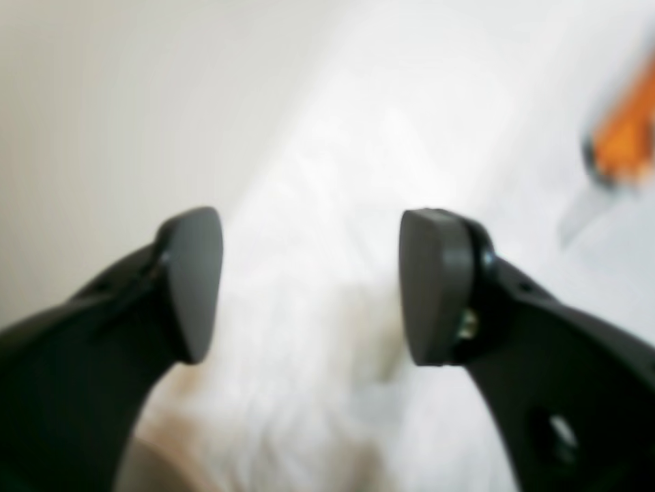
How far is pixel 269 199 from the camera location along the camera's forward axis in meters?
0.192

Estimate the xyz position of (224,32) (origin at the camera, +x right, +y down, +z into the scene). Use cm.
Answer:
(-5.1, -10.5, 18.1)

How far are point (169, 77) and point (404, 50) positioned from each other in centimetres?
12.4

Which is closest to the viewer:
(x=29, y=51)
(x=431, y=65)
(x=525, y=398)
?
(x=525, y=398)

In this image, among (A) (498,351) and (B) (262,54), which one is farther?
(B) (262,54)

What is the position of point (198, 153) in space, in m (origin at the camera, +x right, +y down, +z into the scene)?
(-0.070, -0.050, 0.201)

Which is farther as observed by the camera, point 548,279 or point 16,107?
point 16,107

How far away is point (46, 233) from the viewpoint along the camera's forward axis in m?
0.241

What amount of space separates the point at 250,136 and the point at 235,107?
17 millimetres

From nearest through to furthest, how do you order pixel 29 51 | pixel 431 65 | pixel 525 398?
pixel 525 398 < pixel 431 65 < pixel 29 51

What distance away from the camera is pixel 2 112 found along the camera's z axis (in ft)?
0.763

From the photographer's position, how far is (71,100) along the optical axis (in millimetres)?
218

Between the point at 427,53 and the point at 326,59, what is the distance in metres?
0.044

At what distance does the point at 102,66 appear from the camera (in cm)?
20.8

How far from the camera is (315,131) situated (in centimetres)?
17.8

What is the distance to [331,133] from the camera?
0.176 metres

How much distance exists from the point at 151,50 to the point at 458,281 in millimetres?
203

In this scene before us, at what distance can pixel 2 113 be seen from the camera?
0.233m

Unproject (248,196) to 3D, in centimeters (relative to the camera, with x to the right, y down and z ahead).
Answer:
(-4.2, -2.6, 19.6)

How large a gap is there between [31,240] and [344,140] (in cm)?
22.5

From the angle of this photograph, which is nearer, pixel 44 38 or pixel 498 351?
pixel 498 351

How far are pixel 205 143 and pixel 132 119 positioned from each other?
0.050 m

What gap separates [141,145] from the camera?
0.211 m
